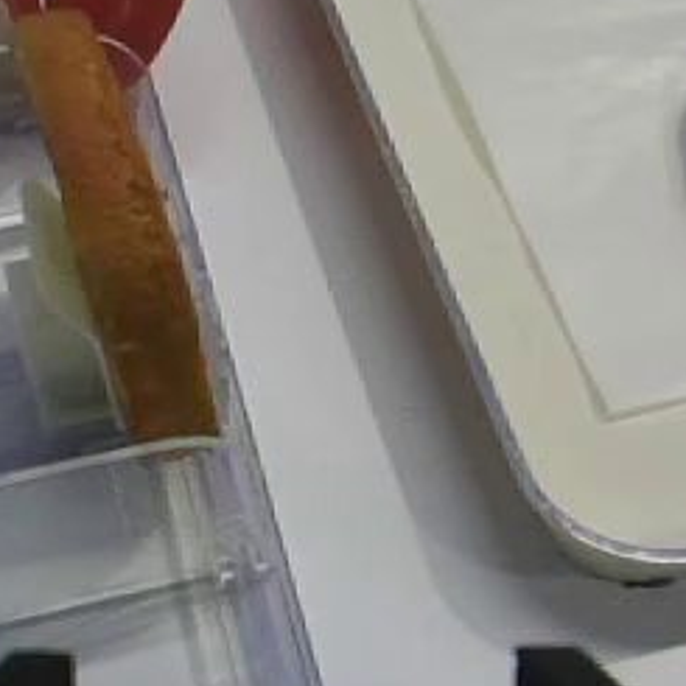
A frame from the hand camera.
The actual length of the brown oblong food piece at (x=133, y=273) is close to 3.5 in.
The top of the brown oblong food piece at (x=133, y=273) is 3.9 in above the tabletop.
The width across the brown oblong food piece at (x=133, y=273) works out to 0.7 in.
